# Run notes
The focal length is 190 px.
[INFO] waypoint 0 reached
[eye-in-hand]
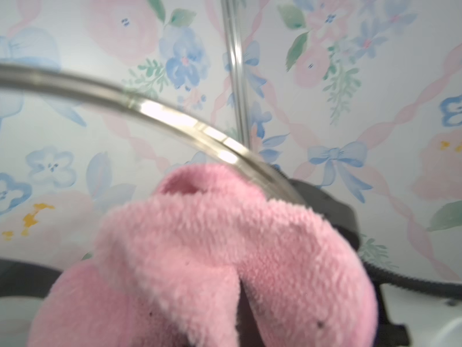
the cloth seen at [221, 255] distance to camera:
2.5 inches.
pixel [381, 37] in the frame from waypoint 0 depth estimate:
16.3 inches.
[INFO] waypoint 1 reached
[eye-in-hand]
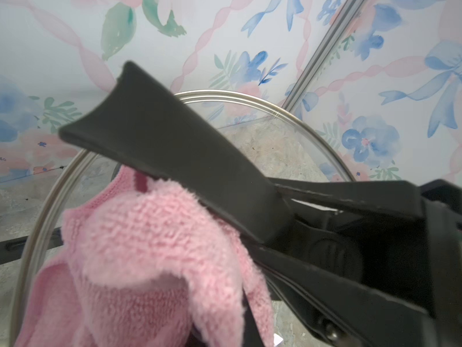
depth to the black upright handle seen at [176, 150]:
2.9 inches.
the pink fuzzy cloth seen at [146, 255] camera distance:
2.2 inches.
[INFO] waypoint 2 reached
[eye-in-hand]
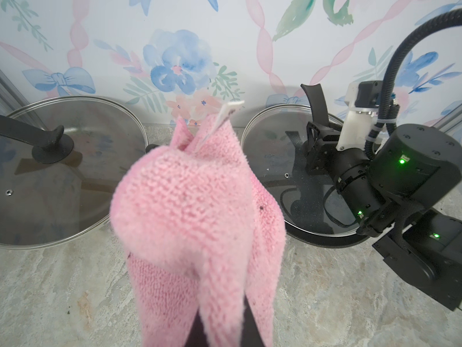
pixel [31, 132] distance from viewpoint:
11.7 inches.
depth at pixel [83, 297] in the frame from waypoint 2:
12.6 inches.
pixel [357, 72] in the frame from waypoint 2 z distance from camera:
19.1 inches.
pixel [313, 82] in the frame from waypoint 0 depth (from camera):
20.8 inches.
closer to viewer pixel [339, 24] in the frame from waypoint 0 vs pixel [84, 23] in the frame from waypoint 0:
Pixel [84, 23] in the frame from waypoint 0.
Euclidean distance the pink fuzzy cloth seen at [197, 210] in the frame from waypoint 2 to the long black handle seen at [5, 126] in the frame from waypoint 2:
15.8 inches.
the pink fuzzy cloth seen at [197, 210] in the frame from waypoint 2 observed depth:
2.6 inches.
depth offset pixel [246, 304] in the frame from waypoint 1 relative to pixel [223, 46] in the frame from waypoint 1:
-14.7 inches.
